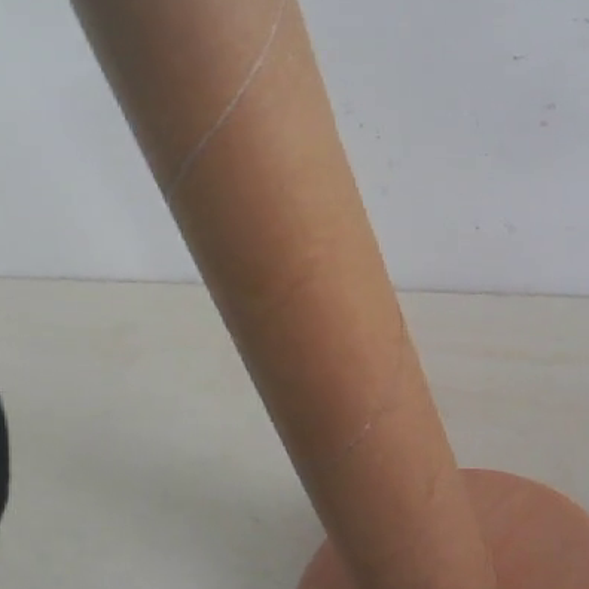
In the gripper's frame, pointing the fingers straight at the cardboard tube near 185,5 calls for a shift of 0.025 meters left and 0.066 meters up.
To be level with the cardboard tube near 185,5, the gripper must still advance 0.055 meters.
